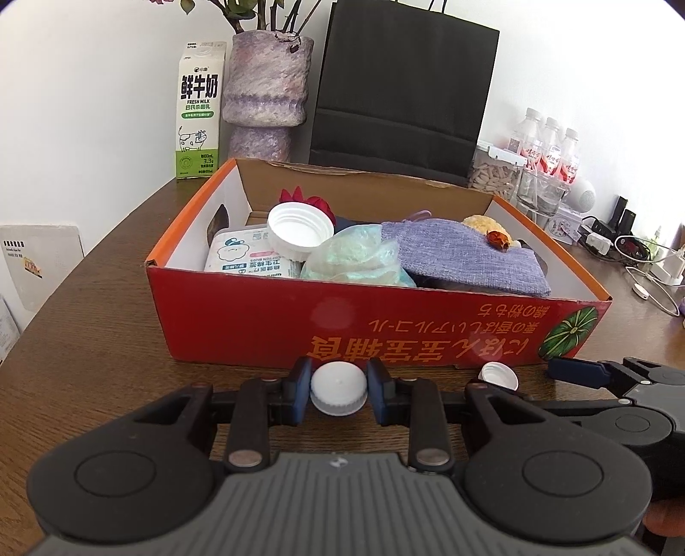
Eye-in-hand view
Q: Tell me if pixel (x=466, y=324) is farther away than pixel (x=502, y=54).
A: no
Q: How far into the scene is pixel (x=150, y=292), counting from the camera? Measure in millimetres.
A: 228 millimeters
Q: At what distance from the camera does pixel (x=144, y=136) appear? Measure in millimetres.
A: 494 millimeters
